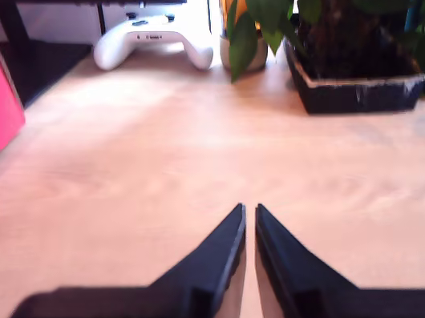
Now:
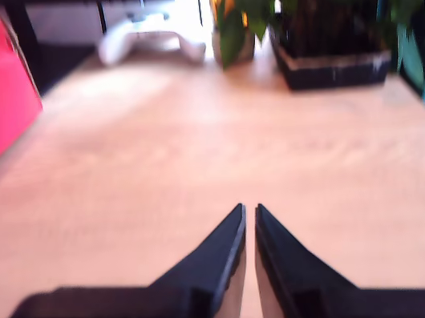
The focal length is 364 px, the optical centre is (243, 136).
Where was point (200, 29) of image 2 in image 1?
[208, 35]
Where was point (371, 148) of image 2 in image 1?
[403, 190]
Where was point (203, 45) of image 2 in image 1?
[210, 50]
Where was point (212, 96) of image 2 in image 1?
[218, 113]
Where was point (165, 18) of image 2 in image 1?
[170, 19]
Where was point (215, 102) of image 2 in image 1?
[221, 121]
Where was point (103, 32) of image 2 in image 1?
[102, 31]
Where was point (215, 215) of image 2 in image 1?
hidden
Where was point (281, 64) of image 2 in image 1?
[297, 78]
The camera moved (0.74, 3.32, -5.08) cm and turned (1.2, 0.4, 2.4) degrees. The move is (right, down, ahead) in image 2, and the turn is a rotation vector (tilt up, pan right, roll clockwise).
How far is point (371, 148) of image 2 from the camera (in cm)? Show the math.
Match in image 1: (403, 190)
Lens distortion: small
Corrected for the turn = (403, 190) rotated by (-1.2, -0.4, -2.4) degrees = (403, 191)
Parallax in y = 191 − 148 = 43 px
Pixels from centre = 191 − 136 = 55 px
Depth = (focal length × move down − pixels from centre × move ahead) / parallax = (364 × 3.32 − 55 × (-5.08)) / 43 = (1208.48 − (-279.4)) / 43 = 1487.88 / 43 = 34.6 cm
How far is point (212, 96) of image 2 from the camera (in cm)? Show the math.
Match in image 1: (218, 113)
Lens distortion: small
Corrected for the turn = (218, 113) rotated by (-1.2, -0.4, -2.4) degrees = (215, 122)
Parallax in y = 122 − 96 = 26 px
Pixels from centre = 122 − 136 = -14 px
Depth = (focal length × move down − pixels from centre × move ahead) / parallax = (364 × 3.32 − (-14) × (-5.08)) / 26 = (1208.48 − 71.12) / 26 = 1137.36 / 26 = 43.7 cm
